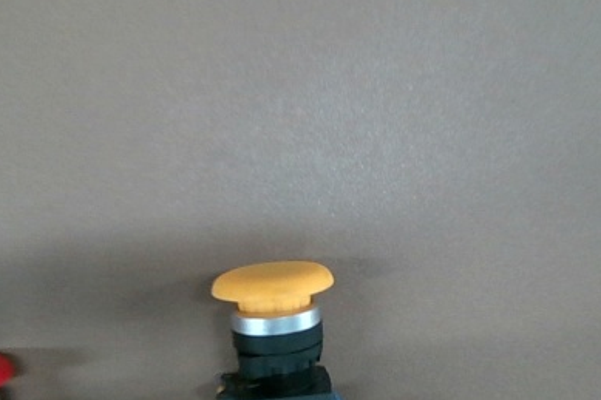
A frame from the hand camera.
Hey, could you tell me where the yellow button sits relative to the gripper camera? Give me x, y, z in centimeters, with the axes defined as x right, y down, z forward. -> (-0.5, 2.2, 19.3)
